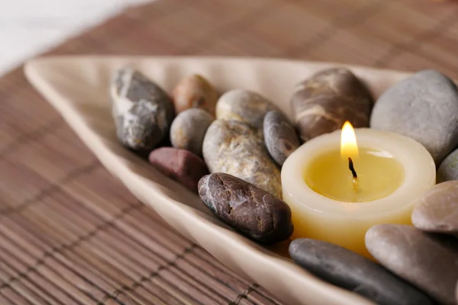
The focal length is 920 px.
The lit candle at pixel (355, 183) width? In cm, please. The width across the lit candle at pixel (355, 183) works out to 4.8 cm.
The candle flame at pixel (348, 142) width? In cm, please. The width across the candle flame at pixel (348, 142) works out to 0.5 cm.
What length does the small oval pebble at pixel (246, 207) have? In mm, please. The longest measurement of the small oval pebble at pixel (246, 207) is around 33 mm.
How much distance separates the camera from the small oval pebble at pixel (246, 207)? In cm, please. The small oval pebble at pixel (246, 207) is at a depth of 28.3 cm.
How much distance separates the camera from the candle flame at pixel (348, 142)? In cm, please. The candle flame at pixel (348, 142) lies at roughly 29.7 cm from the camera.
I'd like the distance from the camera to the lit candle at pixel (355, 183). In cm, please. From the lens, the lit candle at pixel (355, 183) is about 29.3 cm away.
